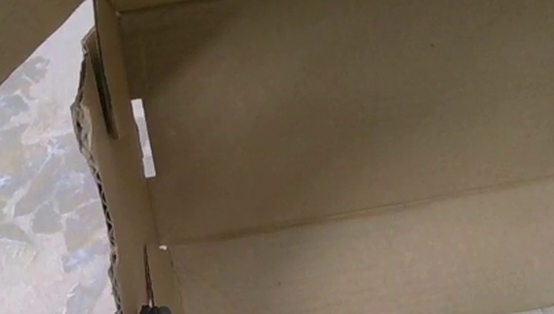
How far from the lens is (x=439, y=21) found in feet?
0.647

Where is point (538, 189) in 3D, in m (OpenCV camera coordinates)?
(0.102, 0.014, 0.247)

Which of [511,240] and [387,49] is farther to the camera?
[511,240]

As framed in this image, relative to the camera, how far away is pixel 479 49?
0.208m

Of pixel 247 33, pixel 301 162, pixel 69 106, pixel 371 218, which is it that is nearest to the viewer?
pixel 247 33

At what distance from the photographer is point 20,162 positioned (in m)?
0.279

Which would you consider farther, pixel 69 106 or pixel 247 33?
pixel 69 106

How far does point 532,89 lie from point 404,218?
63 mm

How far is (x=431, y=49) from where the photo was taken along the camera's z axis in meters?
0.203

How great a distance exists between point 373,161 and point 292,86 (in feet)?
0.155

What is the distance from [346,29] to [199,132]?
0.056 m

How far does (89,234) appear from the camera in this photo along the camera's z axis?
25.3cm

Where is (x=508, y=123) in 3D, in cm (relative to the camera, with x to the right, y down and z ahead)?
(8.3, -1.1, 22.9)

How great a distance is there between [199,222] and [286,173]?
0.122 ft

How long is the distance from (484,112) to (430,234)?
5.0 cm

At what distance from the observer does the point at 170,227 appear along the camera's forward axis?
0.210m

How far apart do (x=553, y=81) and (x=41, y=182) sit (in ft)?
0.725

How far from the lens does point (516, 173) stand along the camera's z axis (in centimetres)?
24.2

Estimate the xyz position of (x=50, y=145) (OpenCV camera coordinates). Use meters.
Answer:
(-0.118, -0.007, 0.285)

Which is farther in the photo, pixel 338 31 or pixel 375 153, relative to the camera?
pixel 375 153

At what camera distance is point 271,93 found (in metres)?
0.195

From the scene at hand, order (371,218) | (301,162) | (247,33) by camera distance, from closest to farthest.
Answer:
(247,33), (301,162), (371,218)

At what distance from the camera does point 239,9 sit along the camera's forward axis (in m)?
0.176
